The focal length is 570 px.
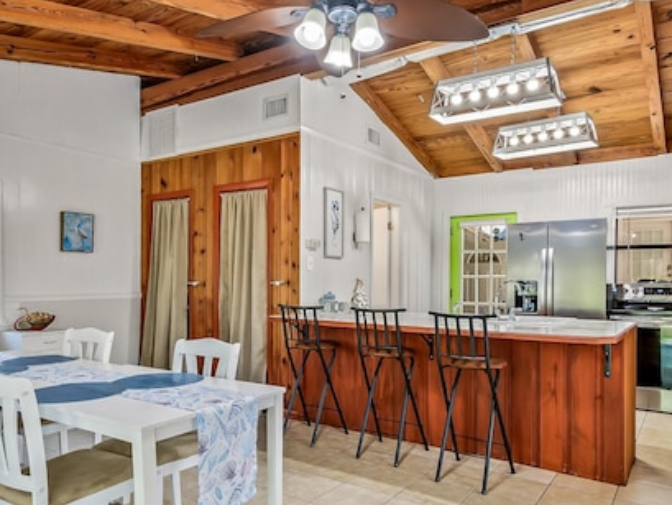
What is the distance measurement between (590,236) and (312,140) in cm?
287

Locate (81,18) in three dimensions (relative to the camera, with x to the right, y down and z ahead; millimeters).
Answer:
(-1843, -1690, 4176)

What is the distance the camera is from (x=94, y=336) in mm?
3574

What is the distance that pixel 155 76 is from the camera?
568 cm

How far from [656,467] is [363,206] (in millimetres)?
3314

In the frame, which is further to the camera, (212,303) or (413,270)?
(413,270)

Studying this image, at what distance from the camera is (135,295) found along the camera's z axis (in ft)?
19.5

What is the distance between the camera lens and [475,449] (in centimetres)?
379

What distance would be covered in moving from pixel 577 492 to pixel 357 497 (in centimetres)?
124

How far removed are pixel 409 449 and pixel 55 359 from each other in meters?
2.31

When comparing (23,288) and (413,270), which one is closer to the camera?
(23,288)

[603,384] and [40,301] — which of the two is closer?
[603,384]

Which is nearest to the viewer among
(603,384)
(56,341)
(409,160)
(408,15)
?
(408,15)

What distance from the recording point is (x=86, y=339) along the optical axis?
140 inches

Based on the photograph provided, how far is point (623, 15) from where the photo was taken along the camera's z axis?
167 inches

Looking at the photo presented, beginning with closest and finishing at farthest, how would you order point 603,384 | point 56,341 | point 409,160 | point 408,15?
point 408,15, point 603,384, point 56,341, point 409,160

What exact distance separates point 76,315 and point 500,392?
154 inches

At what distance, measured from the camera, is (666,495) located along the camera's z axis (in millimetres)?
3158

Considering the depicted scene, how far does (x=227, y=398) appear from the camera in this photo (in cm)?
232

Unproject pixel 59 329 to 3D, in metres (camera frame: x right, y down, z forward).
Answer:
(-2.44, 0.68, 5.12)

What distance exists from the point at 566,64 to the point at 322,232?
258 cm

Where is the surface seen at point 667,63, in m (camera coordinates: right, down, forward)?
(2.75, -1.57, 4.70)

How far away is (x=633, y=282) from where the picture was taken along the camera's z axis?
5.80m
